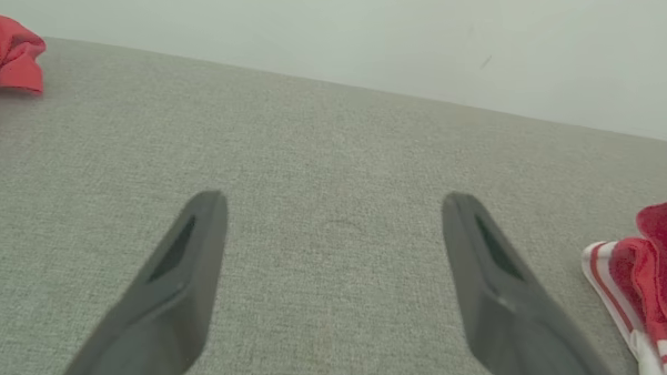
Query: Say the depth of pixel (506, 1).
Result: 25.4 inches
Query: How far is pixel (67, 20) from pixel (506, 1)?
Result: 20.7 inches
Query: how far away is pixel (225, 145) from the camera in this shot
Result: 13.6 inches
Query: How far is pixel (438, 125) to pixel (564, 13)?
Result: 13.1 inches
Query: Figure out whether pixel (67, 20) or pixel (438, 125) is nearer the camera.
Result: Pixel (438, 125)
